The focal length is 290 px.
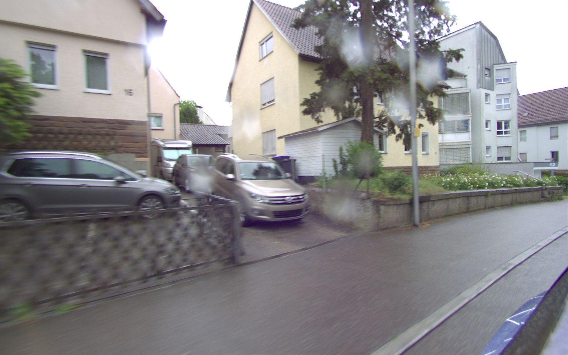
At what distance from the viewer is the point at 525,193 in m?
14.5

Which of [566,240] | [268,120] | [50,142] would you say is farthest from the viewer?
[268,120]

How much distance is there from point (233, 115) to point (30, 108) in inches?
528

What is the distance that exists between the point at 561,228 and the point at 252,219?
8550mm

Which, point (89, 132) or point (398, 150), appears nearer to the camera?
point (89, 132)

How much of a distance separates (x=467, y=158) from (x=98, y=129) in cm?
3183

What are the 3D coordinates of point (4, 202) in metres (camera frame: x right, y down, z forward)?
(-5.64, 0.57, 6.00)

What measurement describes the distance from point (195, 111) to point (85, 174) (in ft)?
136

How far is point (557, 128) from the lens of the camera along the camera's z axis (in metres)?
40.5

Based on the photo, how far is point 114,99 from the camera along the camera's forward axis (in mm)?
10632

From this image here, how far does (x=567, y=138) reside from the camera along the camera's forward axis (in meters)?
39.6

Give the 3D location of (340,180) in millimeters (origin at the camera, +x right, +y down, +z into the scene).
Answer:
(1830, 185, 8898)

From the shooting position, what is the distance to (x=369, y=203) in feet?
23.0

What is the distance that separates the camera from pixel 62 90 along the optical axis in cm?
985

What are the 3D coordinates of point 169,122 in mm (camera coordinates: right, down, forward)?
(-8918, -3981, 23538)

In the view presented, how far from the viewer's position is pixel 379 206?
703 cm

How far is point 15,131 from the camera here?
8.32 metres

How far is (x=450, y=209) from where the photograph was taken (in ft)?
31.4

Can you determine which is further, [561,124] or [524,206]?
[561,124]

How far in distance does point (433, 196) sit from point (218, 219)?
6.26 m

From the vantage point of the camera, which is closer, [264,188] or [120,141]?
[264,188]

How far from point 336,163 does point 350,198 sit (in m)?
3.07

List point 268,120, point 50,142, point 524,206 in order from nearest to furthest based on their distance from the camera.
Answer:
point 50,142
point 524,206
point 268,120
